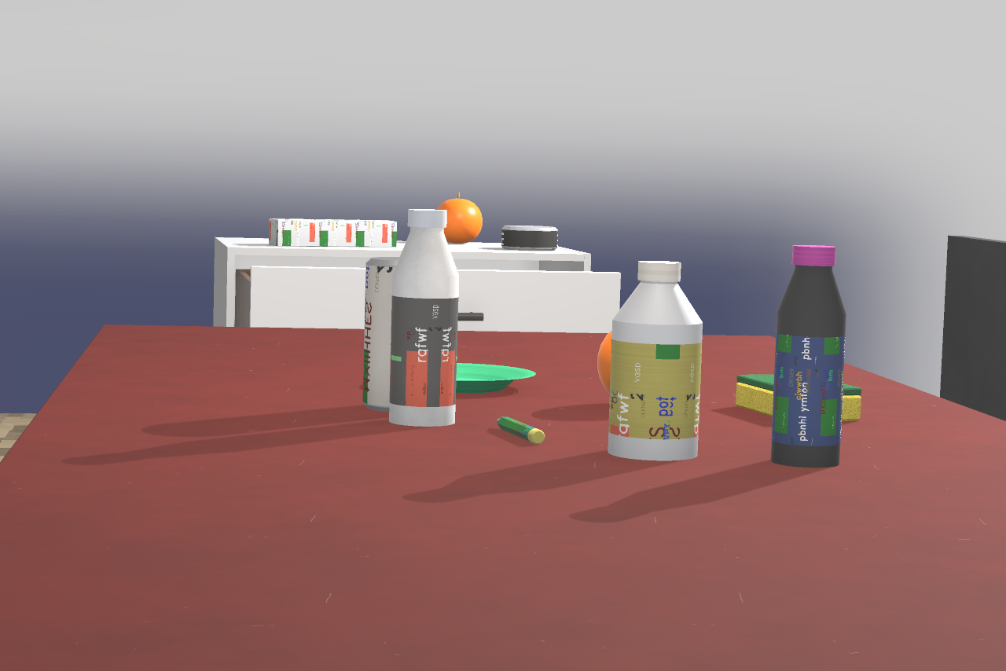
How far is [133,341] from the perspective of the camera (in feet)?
6.822

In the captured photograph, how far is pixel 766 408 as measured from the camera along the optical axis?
1.627 m

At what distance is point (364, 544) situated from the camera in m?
1.049

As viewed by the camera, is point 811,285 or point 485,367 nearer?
point 811,285

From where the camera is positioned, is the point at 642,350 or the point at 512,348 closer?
the point at 642,350

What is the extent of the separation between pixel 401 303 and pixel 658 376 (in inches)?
9.34

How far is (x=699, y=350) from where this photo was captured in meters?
1.381

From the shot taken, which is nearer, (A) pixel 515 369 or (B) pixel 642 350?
(B) pixel 642 350

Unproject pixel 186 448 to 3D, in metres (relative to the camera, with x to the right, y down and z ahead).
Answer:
(-0.219, 0.078, 1.363)

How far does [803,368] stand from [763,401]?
0.924 ft

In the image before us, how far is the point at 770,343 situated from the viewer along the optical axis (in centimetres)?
226.6

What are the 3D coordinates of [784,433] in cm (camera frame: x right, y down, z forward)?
(19.5, 6.8, 136.4)

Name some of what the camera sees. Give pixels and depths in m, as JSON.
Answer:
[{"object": "pencil", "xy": [521, 430], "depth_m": 1.449}]

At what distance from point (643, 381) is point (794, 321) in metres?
0.112

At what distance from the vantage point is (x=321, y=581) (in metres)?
0.957

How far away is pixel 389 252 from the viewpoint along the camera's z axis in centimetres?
283.9

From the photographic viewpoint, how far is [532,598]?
3.069 feet

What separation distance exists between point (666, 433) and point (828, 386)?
0.116 metres
